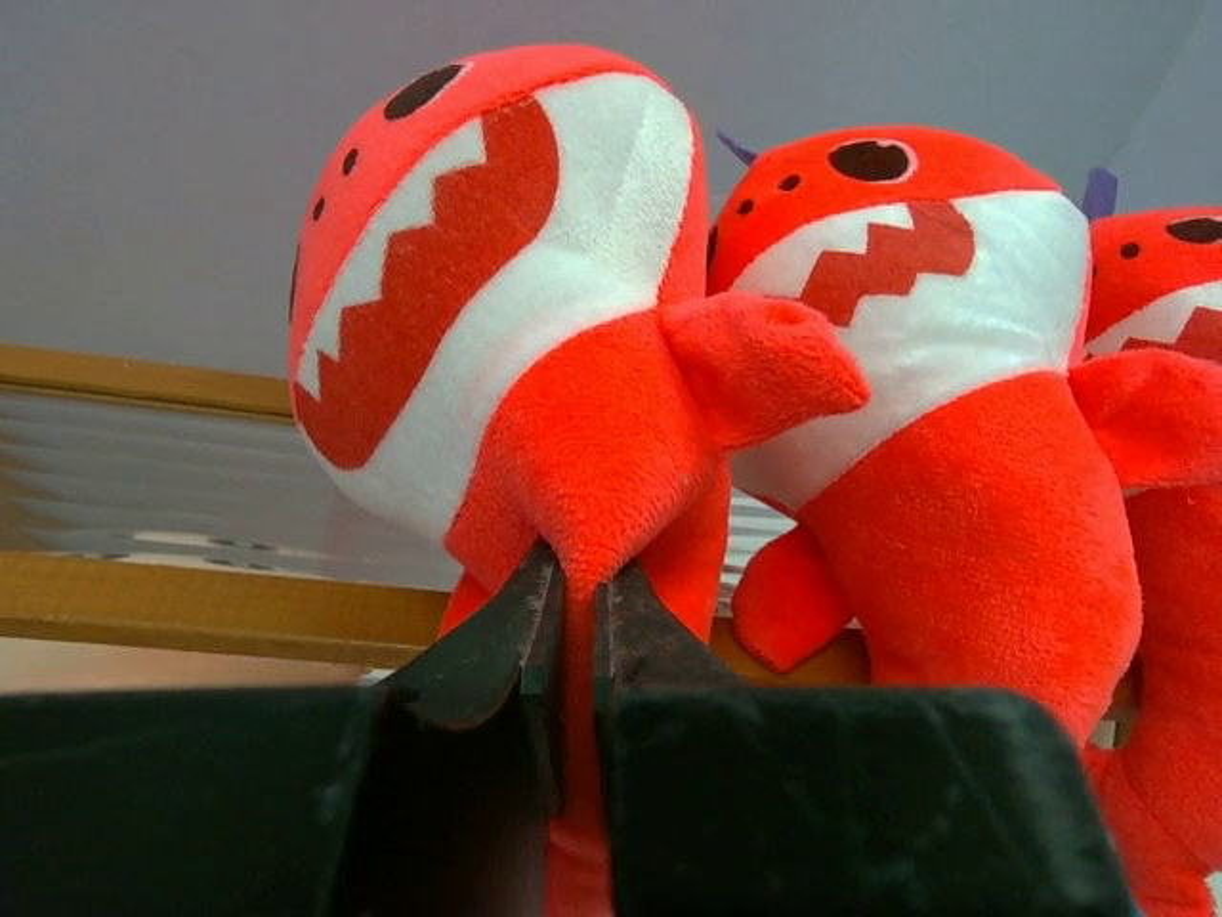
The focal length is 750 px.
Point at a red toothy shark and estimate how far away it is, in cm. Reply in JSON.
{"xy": [957, 505], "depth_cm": 15.8}
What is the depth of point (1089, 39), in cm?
56.3
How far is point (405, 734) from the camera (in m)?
0.04
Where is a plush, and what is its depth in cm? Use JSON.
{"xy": [520, 373], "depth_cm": 13.9}
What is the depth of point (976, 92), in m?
0.56
